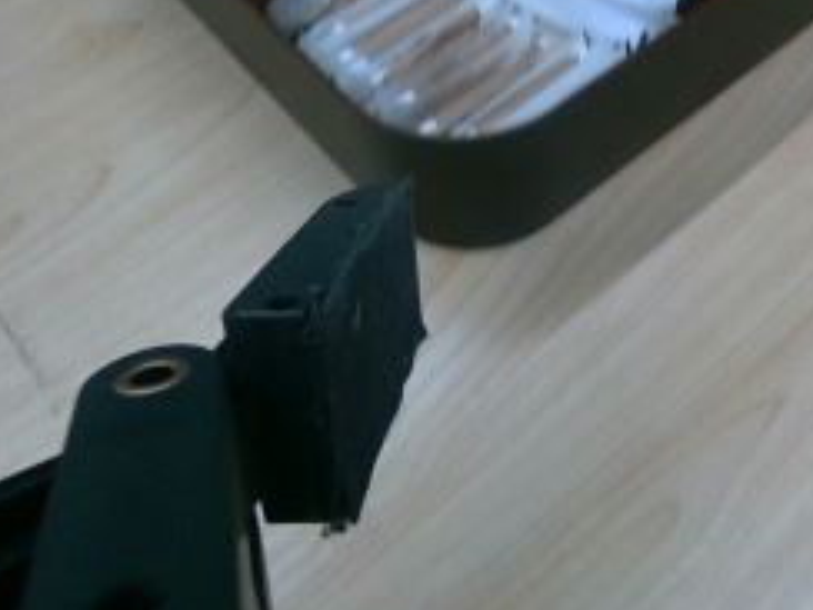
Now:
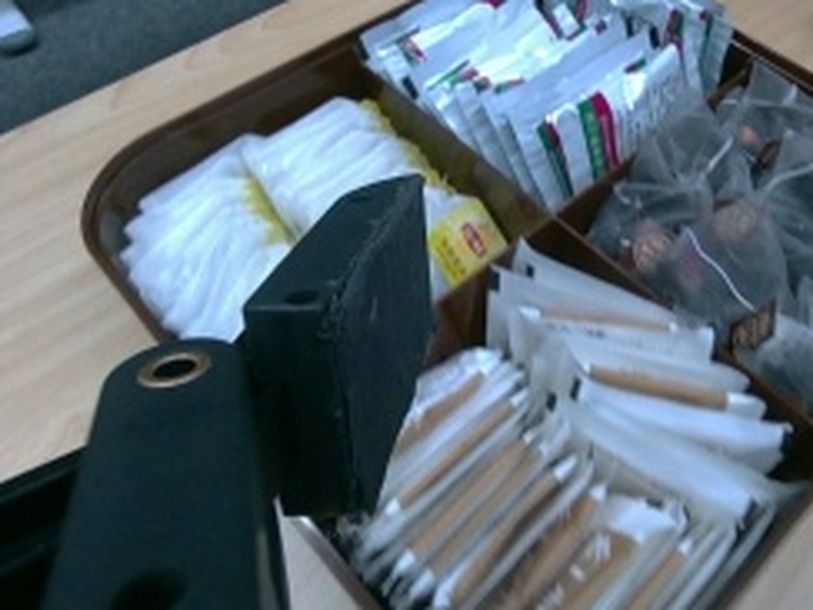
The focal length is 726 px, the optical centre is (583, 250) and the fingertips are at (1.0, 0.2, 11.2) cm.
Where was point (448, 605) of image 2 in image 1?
[380, 84]
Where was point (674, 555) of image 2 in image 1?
[572, 55]
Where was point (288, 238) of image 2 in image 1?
out of view
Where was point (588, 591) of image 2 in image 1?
[496, 79]
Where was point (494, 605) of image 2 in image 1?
[418, 85]
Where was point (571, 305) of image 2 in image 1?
out of view
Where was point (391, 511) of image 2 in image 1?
[338, 31]
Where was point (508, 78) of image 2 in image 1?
out of view
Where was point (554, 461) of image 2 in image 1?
out of view
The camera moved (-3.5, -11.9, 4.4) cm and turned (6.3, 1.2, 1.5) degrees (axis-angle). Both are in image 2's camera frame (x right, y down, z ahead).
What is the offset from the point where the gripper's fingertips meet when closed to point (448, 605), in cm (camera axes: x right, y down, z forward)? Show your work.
Match in image 1: (380, 84)
Lens distortion: small
Corrected for the turn = (380, 84) rotated by (-6.3, -1.2, -1.5) degrees = (364, 171)
Disparity in y = 171 - 605 = -434 px
Pixels from centre = 171 - 250 = -79 px
Depth = (focal length × move down - pixels from centre × move ahead) / disparity = (726 × (-11.9) - (-79) × 4.4) / (-434) = (-8639.4 - (-347.6)) / (-434) = -8291.8 / (-434) = 19.1 cm
Right of the camera = (x - centre x) × depth / focal length = (448 - 583) × 19.1 / 726 = -3.6 cm
Down from the camera = (y - centre y) × depth / focal length = (605 - 250) × 19.1 / 726 = 9.3 cm
Offset = (right, down, depth) - fingertips = (-3.6, 9.3, 19.1) - (1.0, 0.2, 11.2) = (-4.6, 9.1, 7.9) cm
Between the fingers? no
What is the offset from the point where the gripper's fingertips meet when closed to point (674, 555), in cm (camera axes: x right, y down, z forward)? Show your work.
Match in image 1: (572, 55)
Lens distortion: small
Corrected for the turn = (572, 55) rotated by (-6.3, -1.2, -1.5) degrees = (553, 139)
Disparity in y = 139 - 555 = -416 px
Pixels from centre = 139 - 250 = -111 px
Depth = (focal length × move down - pixels from centre × move ahead) / disparity = (726 × (-11.9) - (-111) × 4.4) / (-416) = (-8639.4 - (-488.4)) / (-416) = -8151 / (-416) = 19.6 cm
Right of the camera = (x - centre x) × depth / focal length = (674 - 583) × 19.6 / 726 = 2.5 cm
Down from the camera = (y - centre y) × depth / focal length = (555 - 250) × 19.6 / 726 = 8.2 cm
Offset = (right, down, depth) - fingertips = (2.5, 8.2, 19.6) - (1.0, 0.2, 11.2) = (1.5, 8.0, 8.4) cm
Between the fingers? no
